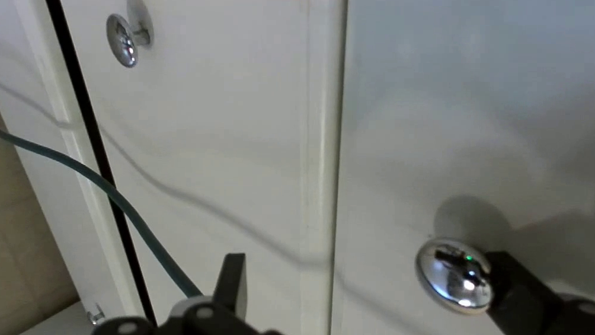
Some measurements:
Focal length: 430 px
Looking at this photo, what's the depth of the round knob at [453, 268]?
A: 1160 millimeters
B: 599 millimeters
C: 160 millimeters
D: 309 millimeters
C
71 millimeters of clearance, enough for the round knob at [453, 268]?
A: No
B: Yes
B
